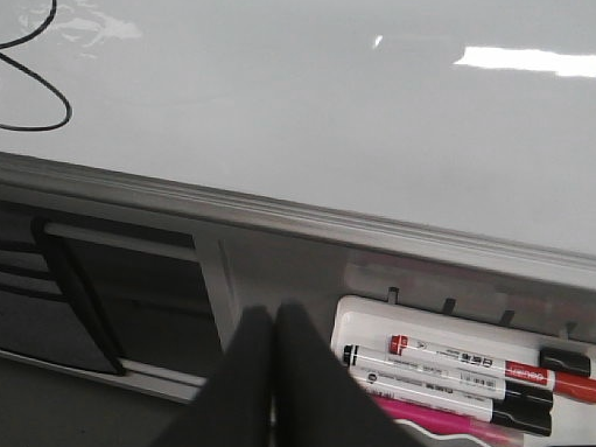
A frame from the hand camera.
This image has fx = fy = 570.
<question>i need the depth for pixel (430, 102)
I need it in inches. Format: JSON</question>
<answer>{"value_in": 11.3}</answer>
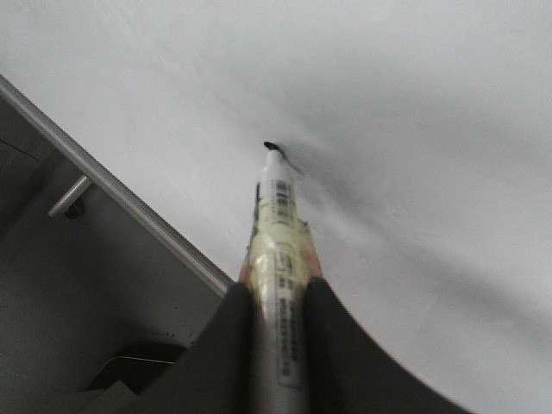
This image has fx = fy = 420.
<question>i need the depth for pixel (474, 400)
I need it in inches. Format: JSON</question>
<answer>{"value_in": 7.1}</answer>
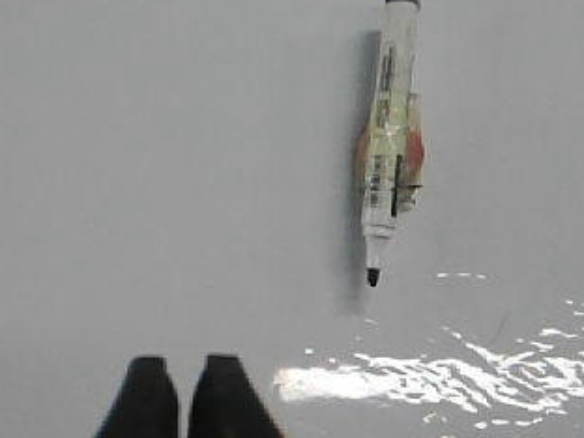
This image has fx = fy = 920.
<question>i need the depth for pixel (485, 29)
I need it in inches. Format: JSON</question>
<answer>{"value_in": 17.7}</answer>
